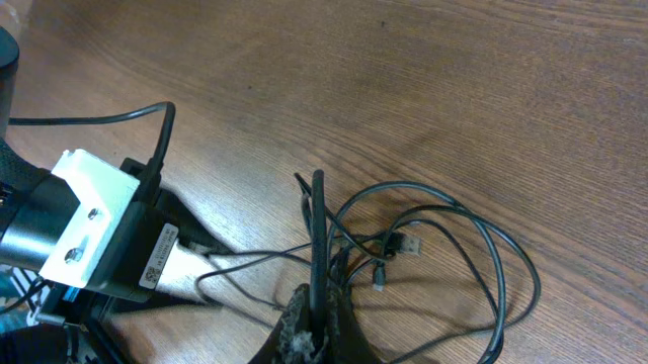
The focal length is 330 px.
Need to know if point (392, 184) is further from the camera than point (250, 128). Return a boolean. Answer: False
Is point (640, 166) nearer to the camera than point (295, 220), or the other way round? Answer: Point (640, 166)
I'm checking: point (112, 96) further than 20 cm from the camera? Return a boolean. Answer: True
